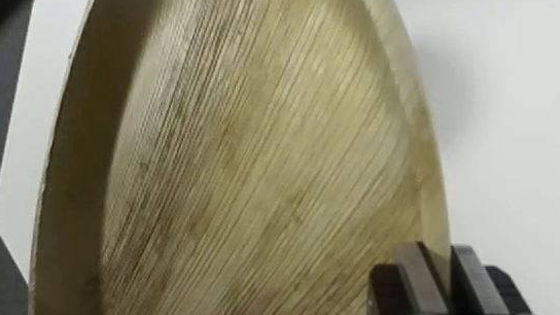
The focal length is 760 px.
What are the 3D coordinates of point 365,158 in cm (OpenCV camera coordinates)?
(2.3, 0.0, 20.5)

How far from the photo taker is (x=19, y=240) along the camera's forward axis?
1.011 meters

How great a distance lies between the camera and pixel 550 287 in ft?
1.323

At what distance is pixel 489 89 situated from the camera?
0.444 meters

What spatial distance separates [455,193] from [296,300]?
0.251 meters

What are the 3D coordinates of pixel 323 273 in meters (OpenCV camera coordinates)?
(0.013, 0.034, 0.220)

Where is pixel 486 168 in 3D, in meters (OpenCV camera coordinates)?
(0.122, 0.007, 0.441)

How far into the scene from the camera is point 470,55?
45.6 centimetres

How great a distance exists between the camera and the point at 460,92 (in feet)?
1.508

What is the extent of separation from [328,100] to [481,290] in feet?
0.293

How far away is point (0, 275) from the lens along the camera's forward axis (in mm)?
3023

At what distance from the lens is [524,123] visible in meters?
0.423

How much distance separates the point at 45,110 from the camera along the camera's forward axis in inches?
37.46

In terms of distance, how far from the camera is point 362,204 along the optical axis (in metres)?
0.206
